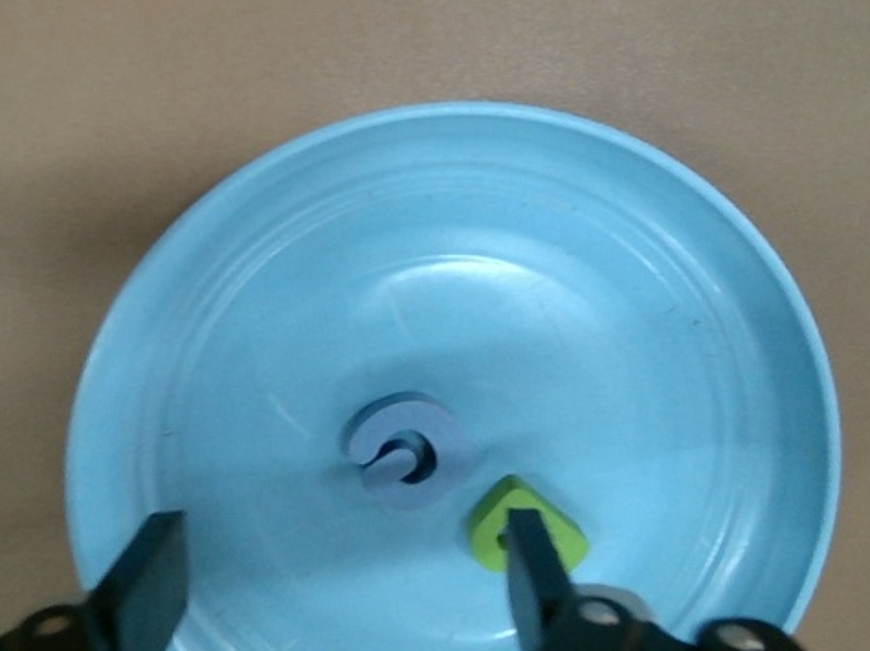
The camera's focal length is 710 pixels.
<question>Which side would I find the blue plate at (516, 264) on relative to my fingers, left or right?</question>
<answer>right</answer>
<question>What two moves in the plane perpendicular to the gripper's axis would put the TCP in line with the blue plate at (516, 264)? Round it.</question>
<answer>right by 0.04 meters and up by 0.06 meters</answer>
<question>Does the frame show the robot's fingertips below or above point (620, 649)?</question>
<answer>above</answer>
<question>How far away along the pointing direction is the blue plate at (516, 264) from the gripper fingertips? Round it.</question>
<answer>~0.03 meters</answer>
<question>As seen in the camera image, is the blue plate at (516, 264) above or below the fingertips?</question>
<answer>above</answer>
